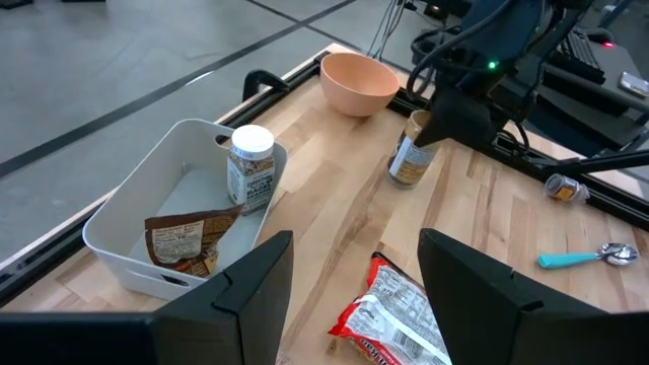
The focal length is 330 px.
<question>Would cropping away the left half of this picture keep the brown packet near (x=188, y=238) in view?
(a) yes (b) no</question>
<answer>b</answer>
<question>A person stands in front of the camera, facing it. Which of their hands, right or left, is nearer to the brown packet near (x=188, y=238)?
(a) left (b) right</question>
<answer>b</answer>
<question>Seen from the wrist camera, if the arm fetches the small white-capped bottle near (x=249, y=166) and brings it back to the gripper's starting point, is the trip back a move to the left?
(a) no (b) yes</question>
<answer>a</answer>
